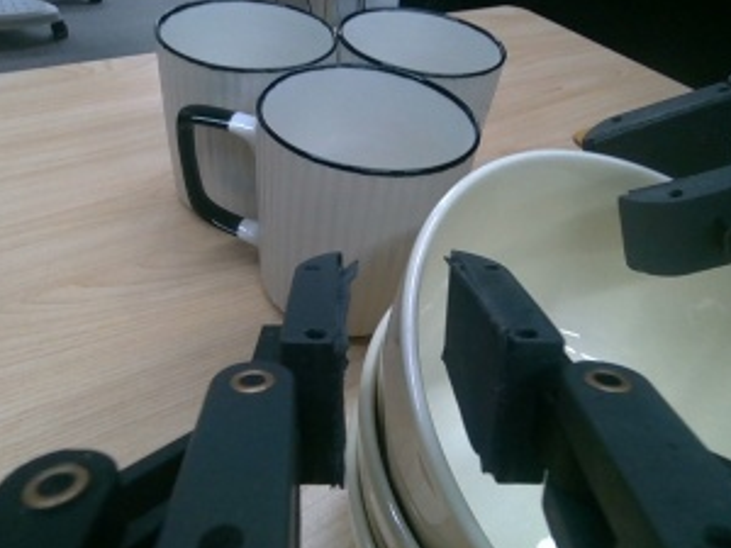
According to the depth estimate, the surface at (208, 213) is 0.256 m from the camera.
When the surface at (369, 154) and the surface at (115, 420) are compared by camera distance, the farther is the surface at (369, 154).
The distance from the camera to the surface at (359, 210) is 0.190 m.
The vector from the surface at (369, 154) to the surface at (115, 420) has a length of 0.161 m.
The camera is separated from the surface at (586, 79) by 0.510 m.
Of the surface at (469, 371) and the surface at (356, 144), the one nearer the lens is the surface at (469, 371).
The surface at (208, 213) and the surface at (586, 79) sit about 0.414 m from each other.
